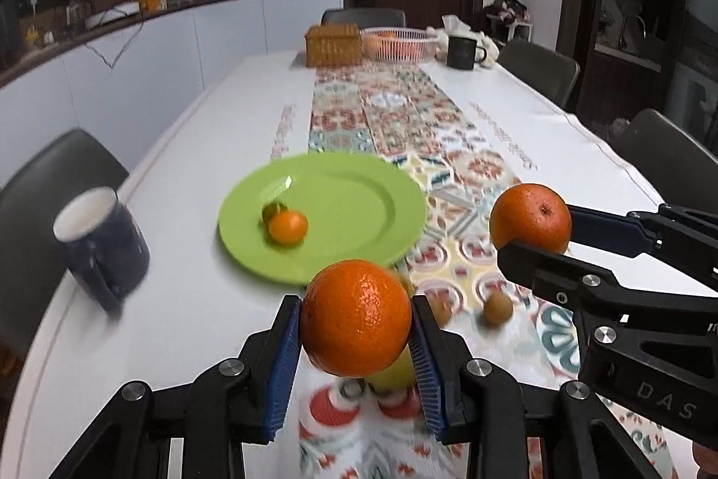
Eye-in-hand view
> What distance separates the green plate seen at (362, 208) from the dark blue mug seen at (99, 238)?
27.5 centimetres
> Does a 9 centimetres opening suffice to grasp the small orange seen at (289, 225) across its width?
yes
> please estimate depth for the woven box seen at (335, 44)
85.6 centimetres
